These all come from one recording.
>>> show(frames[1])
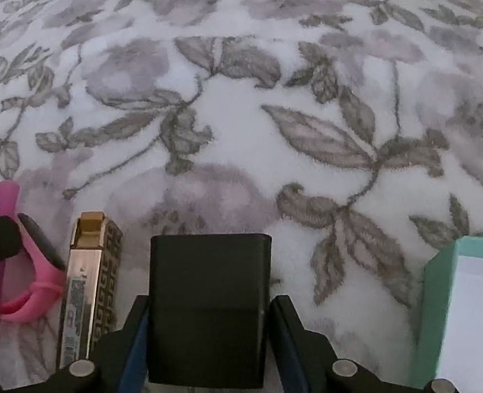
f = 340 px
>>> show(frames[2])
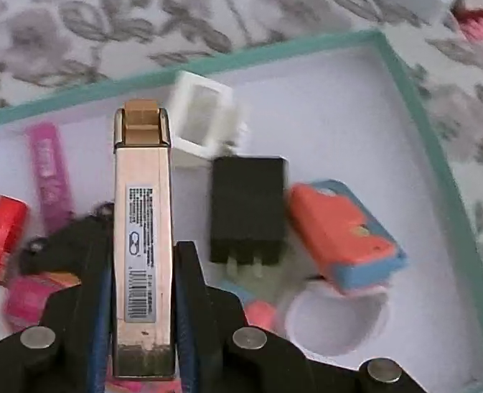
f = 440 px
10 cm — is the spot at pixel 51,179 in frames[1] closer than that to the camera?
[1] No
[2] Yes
1
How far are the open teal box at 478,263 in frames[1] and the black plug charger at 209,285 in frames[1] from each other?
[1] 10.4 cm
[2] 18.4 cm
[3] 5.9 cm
1
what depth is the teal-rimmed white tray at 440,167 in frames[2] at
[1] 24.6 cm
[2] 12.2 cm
1
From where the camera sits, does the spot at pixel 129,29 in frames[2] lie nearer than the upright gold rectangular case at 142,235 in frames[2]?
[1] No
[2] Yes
1
